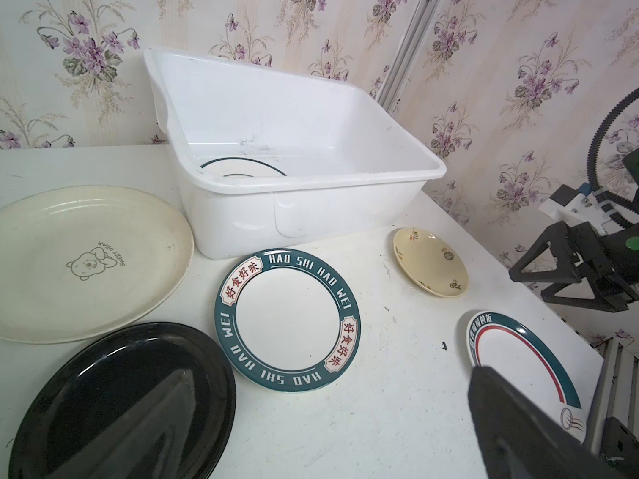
**In the wrist camera image, does the black plate at (120, 367) need to be moved right or left to be at the cream plate at (430, 263)?**
right

**The plastic bin at (236, 108) is the goal: which vertical direction on screen gets the lettered plate at (286, 310) there?**
up

**To end up at the lettered plate at (286, 310), does the cream plate at (430, 263) have to move farther from the camera or closer to it?**
closer

**To end up at the plastic bin at (236, 108), does the lettered plate at (286, 310) have to move farther from the camera or closer to it?**
farther

**Across the image, toward the plastic bin at (236, 108), which way does the cream plate at (430, 263) need to go? Left or right?**
left

**Using the plastic bin at (236, 108) as the origin, is the cream plate at (430, 263) up or down along the image's vertical axis?**
down

**Toward the black plate at (120, 367) in the image: is the cream plate at (430, 263) moved up or down?**
down

